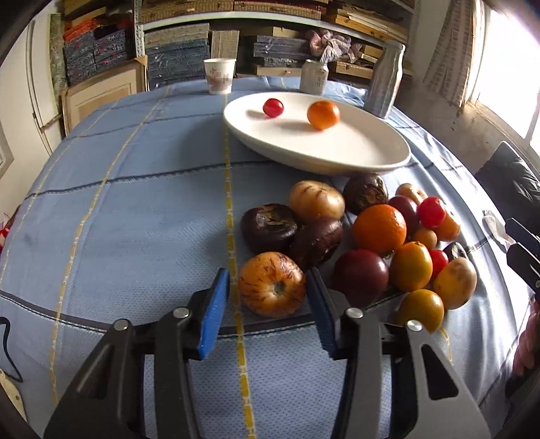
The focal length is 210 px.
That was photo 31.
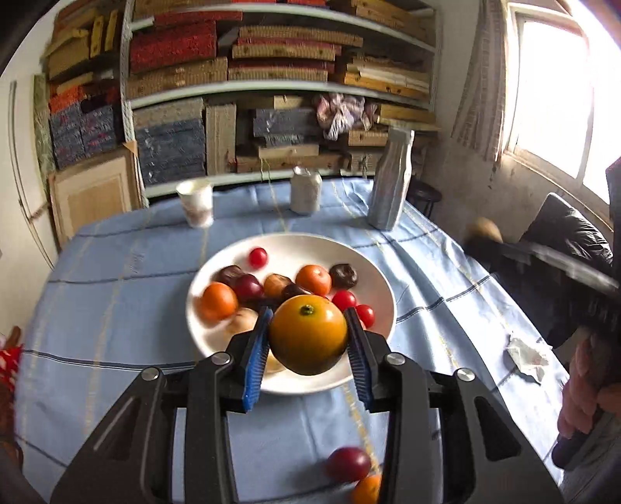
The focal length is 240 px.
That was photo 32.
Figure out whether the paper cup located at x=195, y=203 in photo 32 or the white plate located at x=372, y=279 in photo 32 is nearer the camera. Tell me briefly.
The white plate is in front.
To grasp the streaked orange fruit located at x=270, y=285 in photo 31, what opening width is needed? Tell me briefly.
It's about 0.038 metres across.
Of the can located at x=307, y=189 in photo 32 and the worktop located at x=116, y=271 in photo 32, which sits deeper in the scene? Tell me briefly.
Looks like the can.
